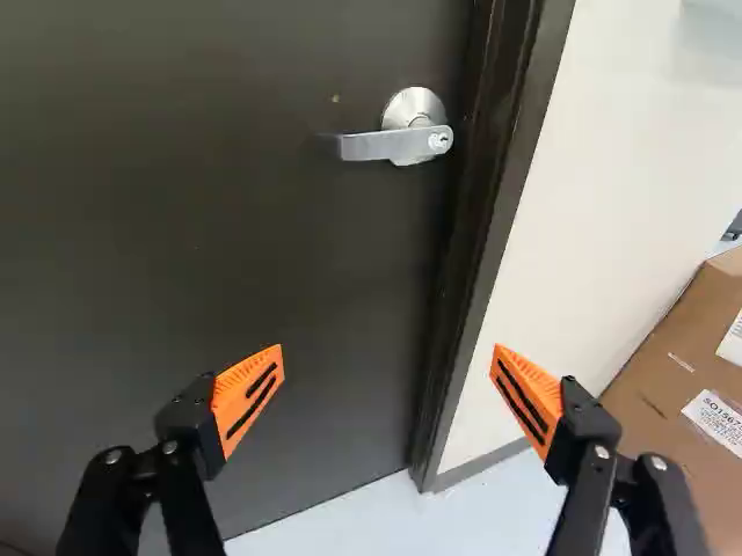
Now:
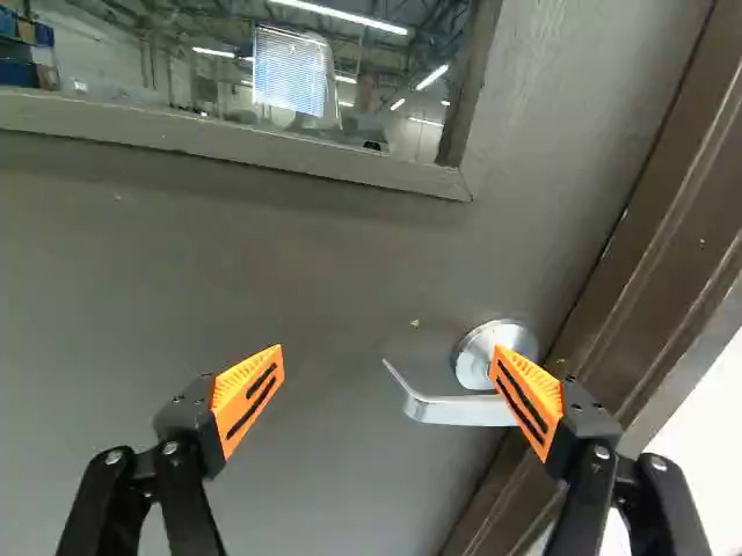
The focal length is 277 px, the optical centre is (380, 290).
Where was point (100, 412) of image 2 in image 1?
[89, 238]
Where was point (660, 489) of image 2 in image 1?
on the gripper
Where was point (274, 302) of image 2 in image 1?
[207, 87]
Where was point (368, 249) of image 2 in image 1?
[273, 15]
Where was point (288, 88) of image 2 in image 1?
out of view
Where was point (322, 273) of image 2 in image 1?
[241, 48]
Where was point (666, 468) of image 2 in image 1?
on the gripper
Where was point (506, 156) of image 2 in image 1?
out of view
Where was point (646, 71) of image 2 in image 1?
out of view
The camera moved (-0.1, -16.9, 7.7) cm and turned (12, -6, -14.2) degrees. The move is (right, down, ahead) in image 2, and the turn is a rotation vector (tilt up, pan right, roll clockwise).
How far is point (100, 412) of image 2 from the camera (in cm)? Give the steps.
Match in image 1: (89, 238)
Lens distortion: small
With the camera's turn undone = (89, 238) rotated by (-12, 6, 14.2) degrees = (165, 241)
Disparity in y = 241 - 412 = -171 px
Pixels from centre = 241 - 290 = -49 px
Depth = (focal length · move down - pixels from centre · move ahead) / disparity = (277 · (-16.9) - (-49) · 7.7) / (-171) = (-4681.3 - (-377.3)) / (-171) = -4304 / (-171) = 25.2 cm
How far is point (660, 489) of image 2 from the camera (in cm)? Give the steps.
Match in image 1: it moves with the camera, so can't triangulate
Depth ≈ 8.9 cm
